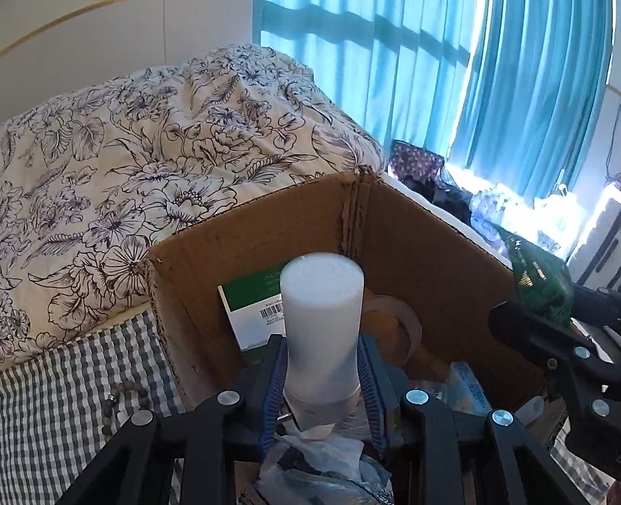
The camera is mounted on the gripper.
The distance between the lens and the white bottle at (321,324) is 10.3cm.
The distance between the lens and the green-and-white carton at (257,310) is 24.0cm.
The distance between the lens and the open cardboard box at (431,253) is 24.8cm.
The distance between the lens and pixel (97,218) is 34.9cm.
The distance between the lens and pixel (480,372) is 23.5cm.
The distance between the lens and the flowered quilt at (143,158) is 42.1cm.
